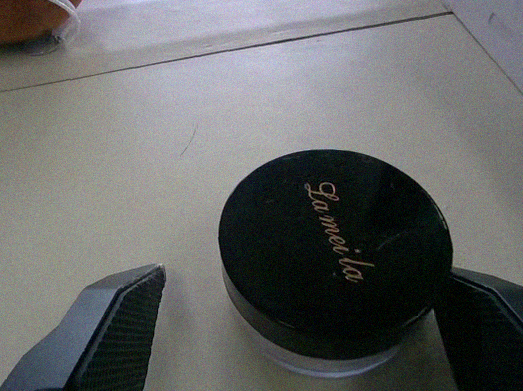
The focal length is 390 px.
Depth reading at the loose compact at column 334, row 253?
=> 3.1 inches.
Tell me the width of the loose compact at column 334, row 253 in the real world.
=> 1.9 inches.
